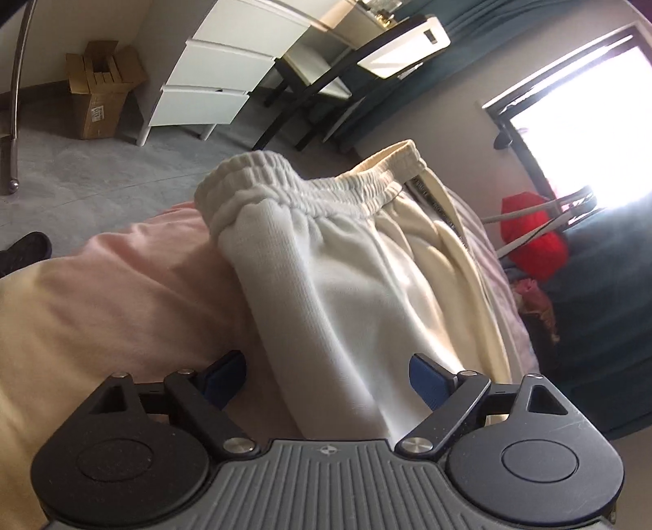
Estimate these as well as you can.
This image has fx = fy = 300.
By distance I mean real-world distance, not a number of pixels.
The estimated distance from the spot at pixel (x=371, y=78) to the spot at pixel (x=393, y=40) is 0.56 m.
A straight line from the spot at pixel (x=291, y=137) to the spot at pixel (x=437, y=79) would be 0.87 m long.
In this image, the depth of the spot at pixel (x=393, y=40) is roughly 0.79 m.
